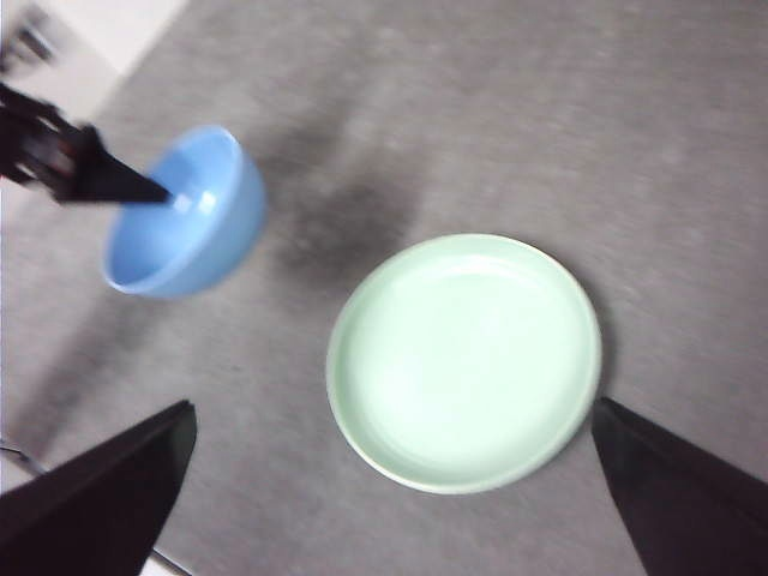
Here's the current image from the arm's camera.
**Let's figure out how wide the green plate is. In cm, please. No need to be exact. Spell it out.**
twenty centimetres

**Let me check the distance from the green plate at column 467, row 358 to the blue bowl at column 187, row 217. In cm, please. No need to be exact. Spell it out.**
twenty-six centimetres

